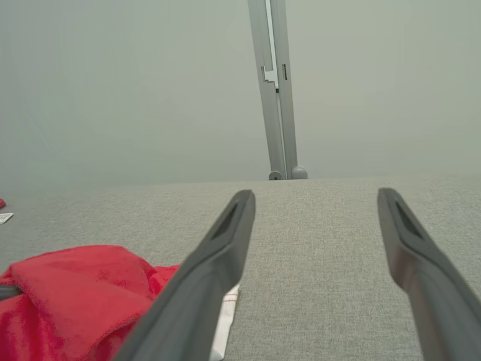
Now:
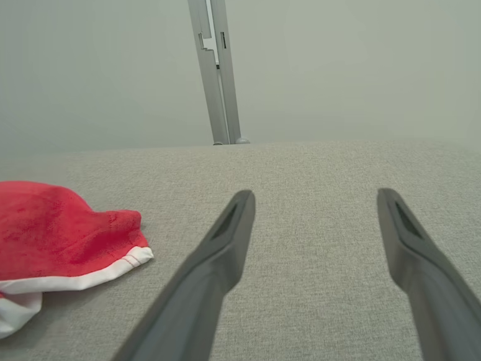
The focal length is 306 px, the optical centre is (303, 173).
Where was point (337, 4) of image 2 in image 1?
[402, 31]
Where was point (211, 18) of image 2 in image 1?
[274, 51]
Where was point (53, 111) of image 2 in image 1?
[123, 141]
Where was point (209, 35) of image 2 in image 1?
[271, 67]
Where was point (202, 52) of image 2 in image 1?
[264, 84]
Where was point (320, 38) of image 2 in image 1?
[383, 67]
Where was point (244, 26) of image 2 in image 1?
[306, 58]
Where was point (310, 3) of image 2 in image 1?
[374, 32]
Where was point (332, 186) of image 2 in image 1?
hidden
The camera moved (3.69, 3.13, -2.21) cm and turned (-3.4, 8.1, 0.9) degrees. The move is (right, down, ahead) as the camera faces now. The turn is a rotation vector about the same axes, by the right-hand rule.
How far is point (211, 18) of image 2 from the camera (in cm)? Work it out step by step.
In image 1: (274, 51)
Lens distortion: small
Without the rotation = (274, 51) rotated by (3.4, -8.1, -0.9) degrees = (226, 27)
Disparity in x = 226 - 211 = 15 px
Pixels from centre = 226 - 303 = -77 px
Depth = (focal length * move right - pixels from centre * move ahead) / disparity = (306 * 3.69 - (-77) * (-2.21)) / 15 = (1129.14 - 170.17) / 15 = 958.97 / 15 = 63.9 cm
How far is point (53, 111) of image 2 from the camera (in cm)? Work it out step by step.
In image 1: (123, 141)
Lens distortion: too large to triangulate
Estimated depth ≈ 69.5 cm
